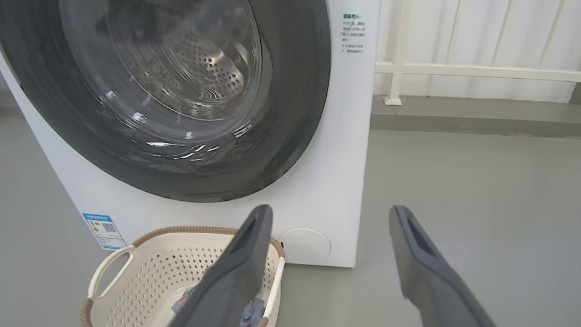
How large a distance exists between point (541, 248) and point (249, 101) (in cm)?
70.9

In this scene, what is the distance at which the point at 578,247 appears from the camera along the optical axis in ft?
1.980

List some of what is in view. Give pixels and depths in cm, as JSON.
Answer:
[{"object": "door", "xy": [309, 71], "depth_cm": 35.7}]

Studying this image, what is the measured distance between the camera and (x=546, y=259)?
59.0 centimetres

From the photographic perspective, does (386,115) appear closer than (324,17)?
No

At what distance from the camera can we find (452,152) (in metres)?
1.009

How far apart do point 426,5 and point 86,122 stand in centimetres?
114.4

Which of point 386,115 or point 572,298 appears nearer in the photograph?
point 572,298

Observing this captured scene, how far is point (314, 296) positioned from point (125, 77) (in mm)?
501

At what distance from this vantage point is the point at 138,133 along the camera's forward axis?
49.1 centimetres

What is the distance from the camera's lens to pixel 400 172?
3.014ft

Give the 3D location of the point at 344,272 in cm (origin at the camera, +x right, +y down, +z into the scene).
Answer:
(11.3, 22.6, 61.1)

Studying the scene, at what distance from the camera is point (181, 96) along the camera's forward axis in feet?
1.634

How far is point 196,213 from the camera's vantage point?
57.7cm

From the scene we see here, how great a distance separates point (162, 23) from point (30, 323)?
23.28 inches

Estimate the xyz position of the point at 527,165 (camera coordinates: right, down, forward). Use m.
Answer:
(0.788, 0.007, 0.910)

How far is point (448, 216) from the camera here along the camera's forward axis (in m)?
0.734

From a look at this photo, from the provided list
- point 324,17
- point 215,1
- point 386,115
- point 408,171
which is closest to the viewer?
point 324,17
